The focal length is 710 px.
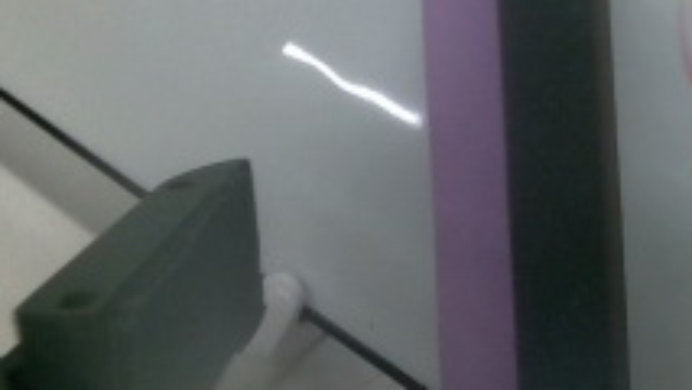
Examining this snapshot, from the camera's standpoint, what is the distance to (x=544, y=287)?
10.2 centimetres

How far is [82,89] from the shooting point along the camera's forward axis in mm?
204

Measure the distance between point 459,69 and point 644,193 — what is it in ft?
0.205

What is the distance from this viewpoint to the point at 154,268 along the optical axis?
78 mm

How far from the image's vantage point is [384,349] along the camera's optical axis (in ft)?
0.552

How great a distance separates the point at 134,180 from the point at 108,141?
0.52 inches

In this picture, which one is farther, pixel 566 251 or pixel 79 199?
pixel 79 199

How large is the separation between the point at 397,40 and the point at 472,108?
64 mm

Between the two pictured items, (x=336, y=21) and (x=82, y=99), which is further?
(x=82, y=99)

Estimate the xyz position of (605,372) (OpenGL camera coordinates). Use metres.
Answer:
(0.038, -0.026, -0.101)

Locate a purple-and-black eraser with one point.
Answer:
(527, 186)

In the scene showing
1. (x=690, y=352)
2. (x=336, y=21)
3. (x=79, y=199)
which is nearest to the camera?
(x=690, y=352)

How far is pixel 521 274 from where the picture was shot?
0.103 meters

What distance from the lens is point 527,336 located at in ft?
0.340

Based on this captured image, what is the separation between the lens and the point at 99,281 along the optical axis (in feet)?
0.247

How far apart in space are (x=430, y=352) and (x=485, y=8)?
8.8 cm

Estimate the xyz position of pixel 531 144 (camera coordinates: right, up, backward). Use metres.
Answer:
(0.027, 0.007, -0.101)

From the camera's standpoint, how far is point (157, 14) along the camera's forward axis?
19.3 cm
